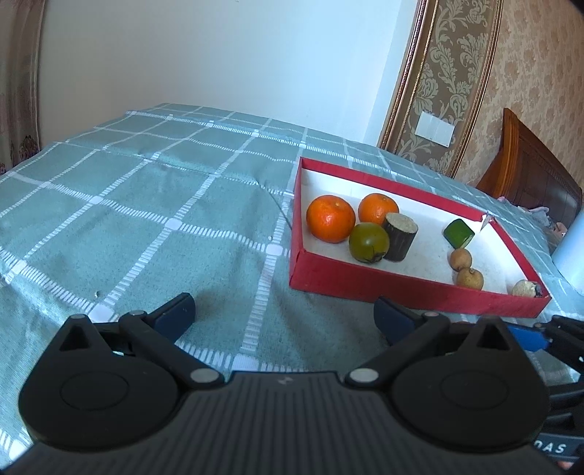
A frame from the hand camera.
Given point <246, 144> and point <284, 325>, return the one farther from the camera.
Point <246, 144>.

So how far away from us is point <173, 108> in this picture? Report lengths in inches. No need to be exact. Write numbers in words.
Twenty-two inches.

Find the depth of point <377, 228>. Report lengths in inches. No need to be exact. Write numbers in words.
Nine inches.

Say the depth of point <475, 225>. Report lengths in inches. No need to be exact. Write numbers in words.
Fourteen inches.

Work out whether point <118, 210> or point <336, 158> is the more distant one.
Point <336, 158>.

